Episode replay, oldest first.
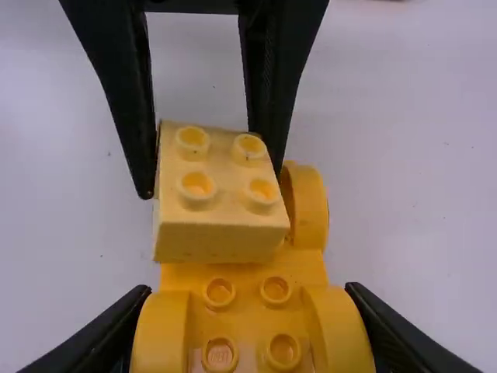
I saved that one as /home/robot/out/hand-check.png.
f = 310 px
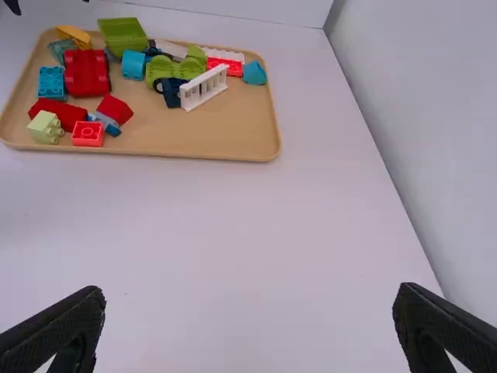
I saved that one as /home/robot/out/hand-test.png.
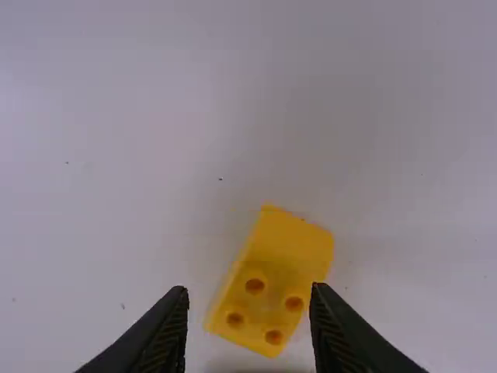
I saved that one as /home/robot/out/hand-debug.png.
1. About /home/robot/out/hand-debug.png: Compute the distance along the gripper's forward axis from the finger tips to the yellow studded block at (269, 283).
1.5 cm
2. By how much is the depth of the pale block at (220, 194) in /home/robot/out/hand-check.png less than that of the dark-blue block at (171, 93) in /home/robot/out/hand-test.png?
37.3 cm
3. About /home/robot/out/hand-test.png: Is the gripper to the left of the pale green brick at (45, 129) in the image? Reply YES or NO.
NO
